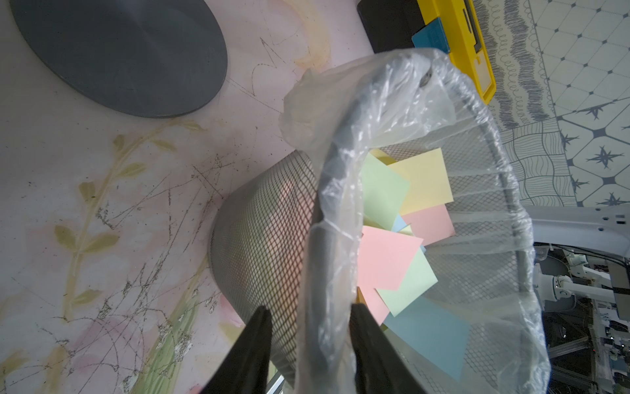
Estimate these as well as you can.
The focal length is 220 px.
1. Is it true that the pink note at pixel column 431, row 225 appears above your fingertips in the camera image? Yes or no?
Yes
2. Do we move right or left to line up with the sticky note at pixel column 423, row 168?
Right
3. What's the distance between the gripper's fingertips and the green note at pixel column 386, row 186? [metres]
Approximately 0.134 m
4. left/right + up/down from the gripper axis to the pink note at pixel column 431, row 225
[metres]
0.127 m to the right; 0.046 m down
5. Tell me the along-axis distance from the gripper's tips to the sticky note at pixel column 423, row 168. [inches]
Approximately 5.2 in
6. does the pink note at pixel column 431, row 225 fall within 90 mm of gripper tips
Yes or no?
No
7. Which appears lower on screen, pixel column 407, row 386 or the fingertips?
Pixel column 407, row 386
